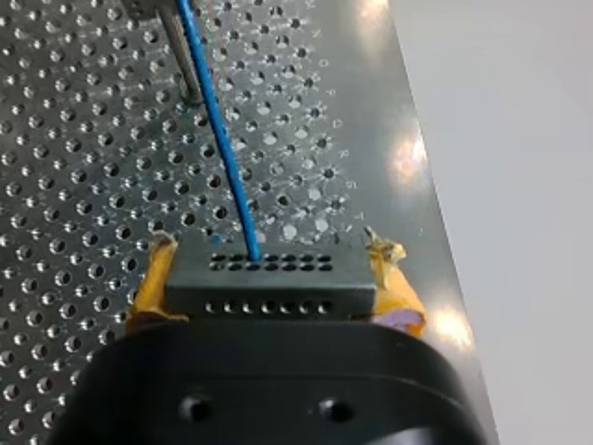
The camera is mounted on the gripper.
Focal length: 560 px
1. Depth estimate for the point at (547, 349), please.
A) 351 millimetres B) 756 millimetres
A
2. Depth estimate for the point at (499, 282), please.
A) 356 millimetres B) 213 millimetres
A
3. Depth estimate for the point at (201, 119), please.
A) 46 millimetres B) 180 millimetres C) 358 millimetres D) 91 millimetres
C
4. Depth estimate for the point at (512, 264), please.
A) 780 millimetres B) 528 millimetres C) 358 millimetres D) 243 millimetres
C
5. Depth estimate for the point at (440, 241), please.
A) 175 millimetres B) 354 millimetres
B
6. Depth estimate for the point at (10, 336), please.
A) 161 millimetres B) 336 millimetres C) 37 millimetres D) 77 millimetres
B
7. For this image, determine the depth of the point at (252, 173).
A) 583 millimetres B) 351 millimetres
B
